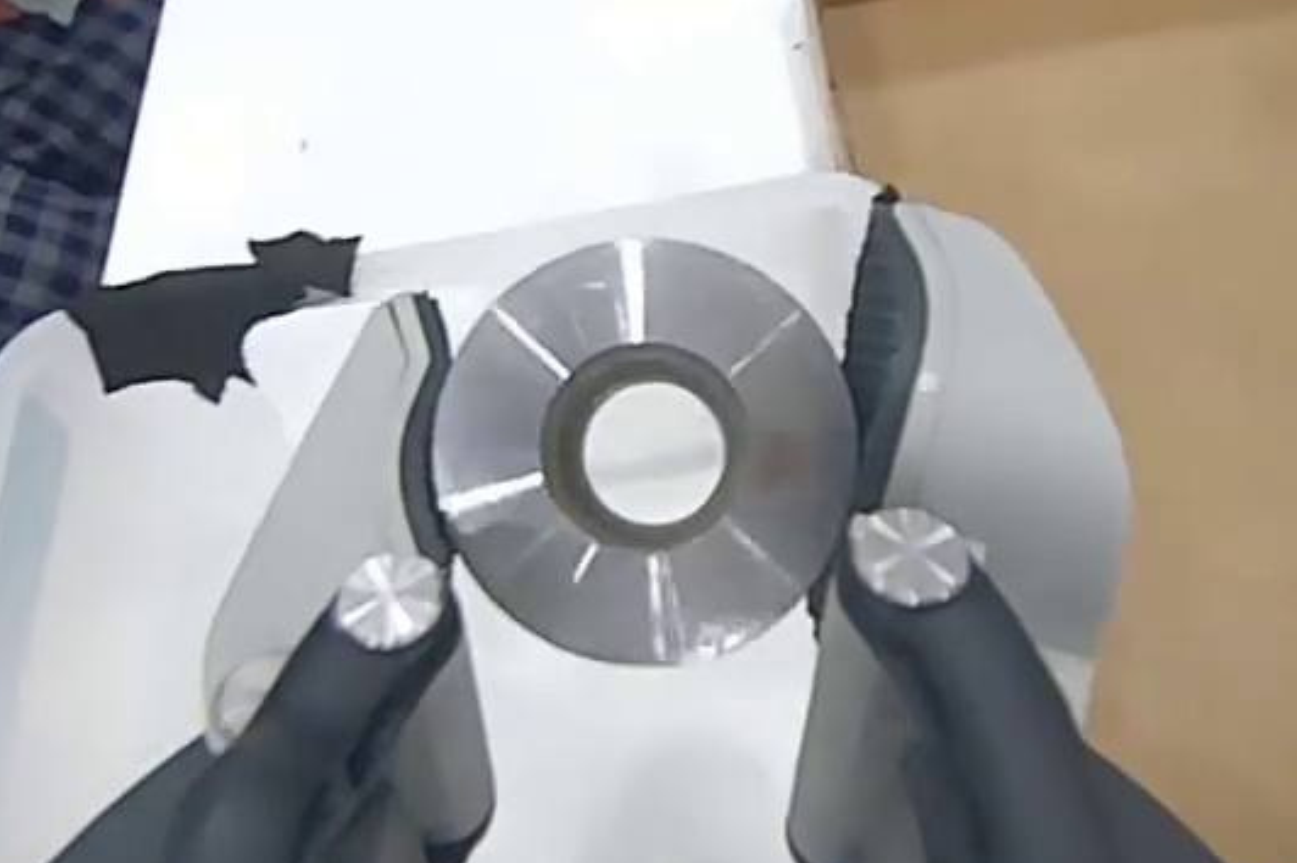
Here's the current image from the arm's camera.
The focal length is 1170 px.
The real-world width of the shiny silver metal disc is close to 0.037m.
